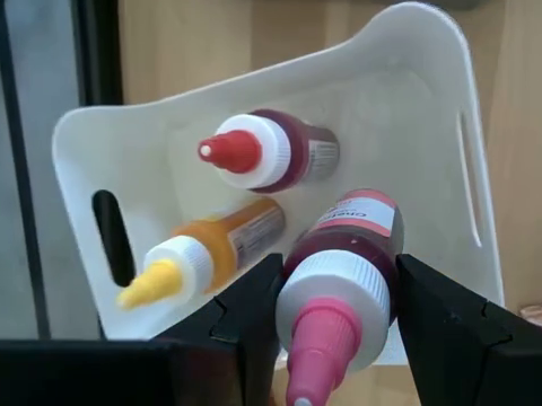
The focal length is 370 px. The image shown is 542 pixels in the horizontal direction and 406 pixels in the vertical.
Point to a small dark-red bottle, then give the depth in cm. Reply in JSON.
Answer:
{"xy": [350, 230], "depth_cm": 9.9}

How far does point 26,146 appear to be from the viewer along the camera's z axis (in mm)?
1448

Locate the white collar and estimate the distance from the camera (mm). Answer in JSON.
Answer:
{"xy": [332, 296], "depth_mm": 80}

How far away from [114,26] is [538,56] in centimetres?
25.8

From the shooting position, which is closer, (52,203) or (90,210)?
(90,210)

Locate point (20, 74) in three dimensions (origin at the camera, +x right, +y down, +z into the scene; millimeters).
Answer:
(-900, -463, 1398)

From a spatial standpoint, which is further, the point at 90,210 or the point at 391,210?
the point at 90,210

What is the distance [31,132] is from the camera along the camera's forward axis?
56.27 inches

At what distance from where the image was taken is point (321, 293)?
3.18 inches

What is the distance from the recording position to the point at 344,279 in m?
0.08

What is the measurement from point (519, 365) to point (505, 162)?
0.574 feet

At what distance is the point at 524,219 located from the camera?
18.9 cm

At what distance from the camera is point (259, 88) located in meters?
0.18

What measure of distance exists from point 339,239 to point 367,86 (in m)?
0.14

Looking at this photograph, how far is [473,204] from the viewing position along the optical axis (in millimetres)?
197

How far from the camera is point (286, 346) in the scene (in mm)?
86

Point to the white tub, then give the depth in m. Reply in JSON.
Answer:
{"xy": [434, 102], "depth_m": 0.195}

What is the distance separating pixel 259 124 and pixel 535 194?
0.16 metres

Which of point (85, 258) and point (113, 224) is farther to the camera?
point (113, 224)

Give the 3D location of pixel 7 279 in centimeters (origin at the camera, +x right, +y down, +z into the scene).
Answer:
(-112.3, 32.7, 165.0)
